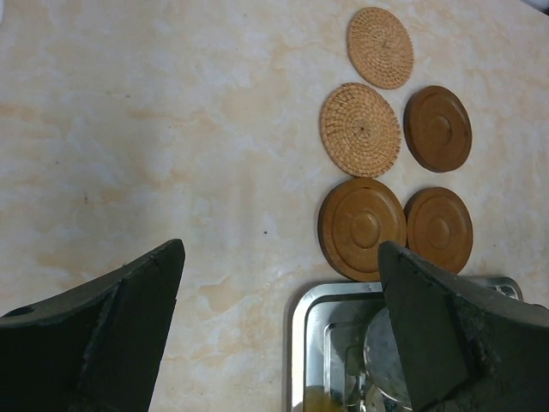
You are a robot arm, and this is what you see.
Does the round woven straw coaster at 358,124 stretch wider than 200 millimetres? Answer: No.
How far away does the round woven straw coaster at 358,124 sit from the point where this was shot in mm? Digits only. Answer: 368
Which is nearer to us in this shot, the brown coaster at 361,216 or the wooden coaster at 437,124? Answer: brown coaster
